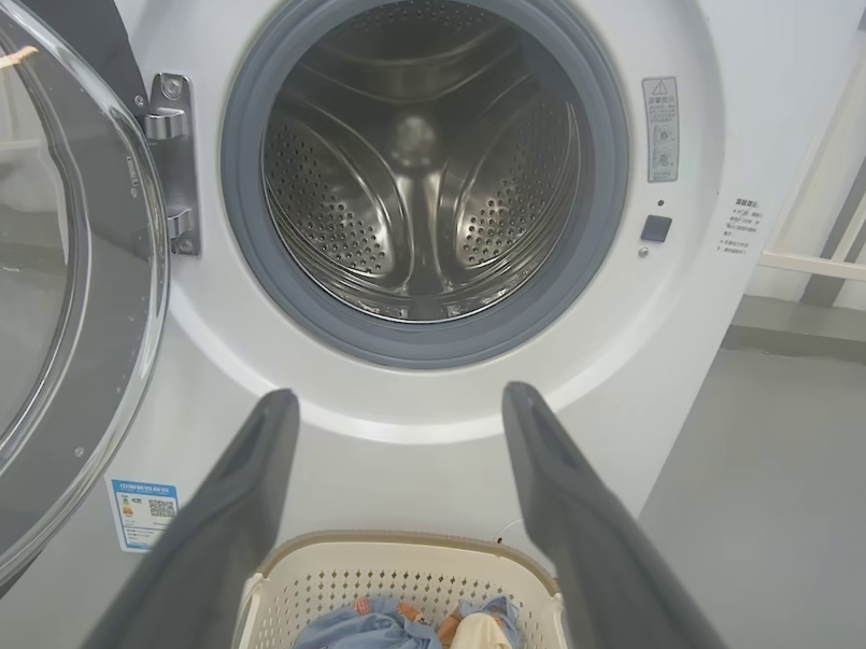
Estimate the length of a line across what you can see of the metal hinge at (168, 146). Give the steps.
Actual span ≈ 13.8 cm
Edge pixels: (164, 73), (176, 253)
Span in pixels = √((176 − 164)² + (253 − 73)²) = 180 px
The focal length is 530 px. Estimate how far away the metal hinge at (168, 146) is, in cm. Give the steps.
Distance from the camera = focal length × actual span / span in pixels = 530 × 13.8 / 180 = 40.6 cm
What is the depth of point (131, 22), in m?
0.35
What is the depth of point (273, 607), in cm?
50.3
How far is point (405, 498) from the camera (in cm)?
57.4
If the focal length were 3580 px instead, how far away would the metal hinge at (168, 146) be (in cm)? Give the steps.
Distance from the camera = focal length × actual span / span in pixels = 3580 × 13.8 / 180 = 274.5 cm
